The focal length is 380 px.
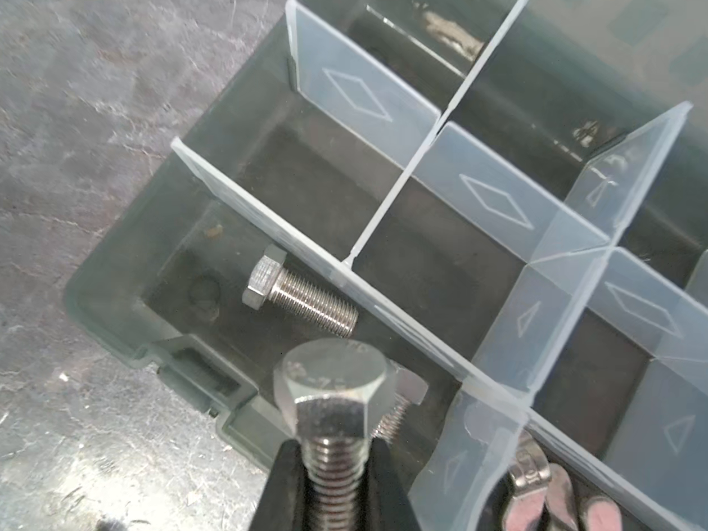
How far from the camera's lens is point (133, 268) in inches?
5.98

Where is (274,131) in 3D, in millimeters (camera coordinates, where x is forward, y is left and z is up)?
(187, 40, 63)

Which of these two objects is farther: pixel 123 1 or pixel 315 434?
pixel 123 1

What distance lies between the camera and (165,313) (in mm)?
172

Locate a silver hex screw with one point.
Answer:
(334,391)

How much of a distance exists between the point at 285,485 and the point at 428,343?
0.270ft

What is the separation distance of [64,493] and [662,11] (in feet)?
1.27

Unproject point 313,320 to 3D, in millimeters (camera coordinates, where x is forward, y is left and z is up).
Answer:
(165, 18, -22)

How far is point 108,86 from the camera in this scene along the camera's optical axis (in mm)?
185

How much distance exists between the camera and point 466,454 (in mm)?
143

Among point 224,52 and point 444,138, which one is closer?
point 444,138

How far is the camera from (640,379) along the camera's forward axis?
189 millimetres

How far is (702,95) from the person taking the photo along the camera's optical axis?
0.715ft

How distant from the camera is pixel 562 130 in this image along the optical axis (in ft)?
0.64

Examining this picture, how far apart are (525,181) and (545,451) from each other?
0.12 meters

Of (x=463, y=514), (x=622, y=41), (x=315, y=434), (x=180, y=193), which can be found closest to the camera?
(x=315, y=434)

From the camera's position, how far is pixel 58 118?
0.590 feet

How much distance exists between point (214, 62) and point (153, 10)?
4.3 cm
